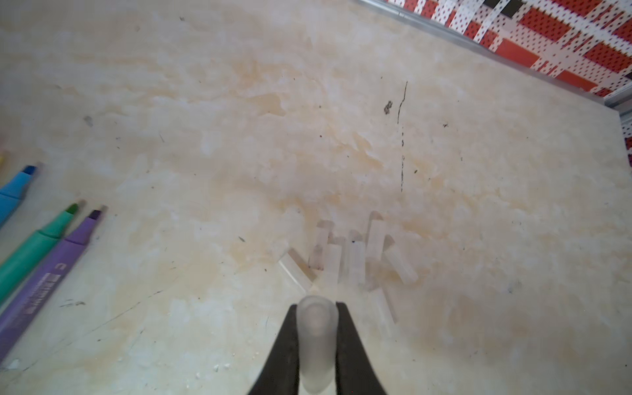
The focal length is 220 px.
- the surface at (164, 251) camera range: 19.3 centimetres
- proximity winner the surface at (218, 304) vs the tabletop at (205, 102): the surface at (218, 304)
